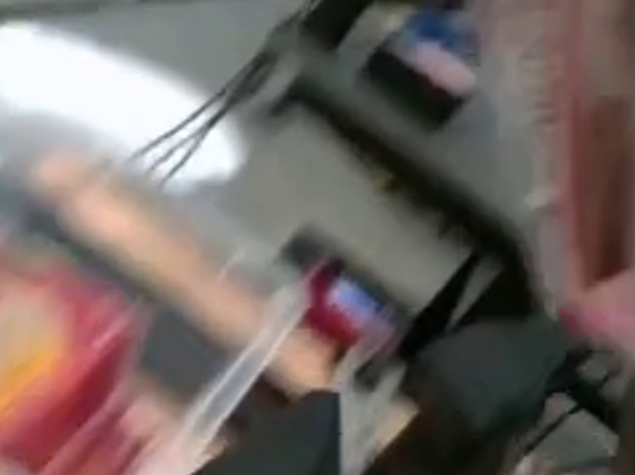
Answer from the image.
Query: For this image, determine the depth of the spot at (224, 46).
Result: 385.1cm, roughly.
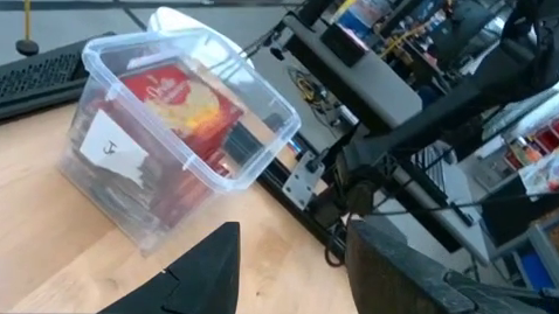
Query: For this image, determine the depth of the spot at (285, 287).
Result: 50.3cm, roughly.
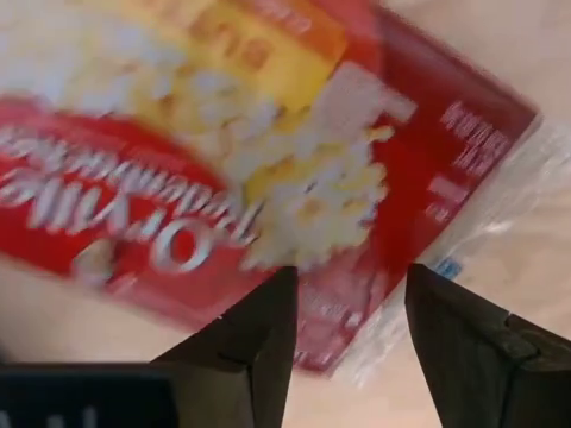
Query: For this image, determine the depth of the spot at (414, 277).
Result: 9.2cm, roughly.
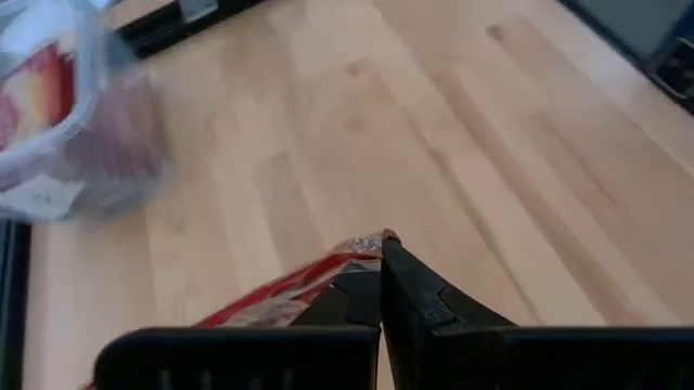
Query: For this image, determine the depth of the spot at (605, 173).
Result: 32.0cm, roughly.
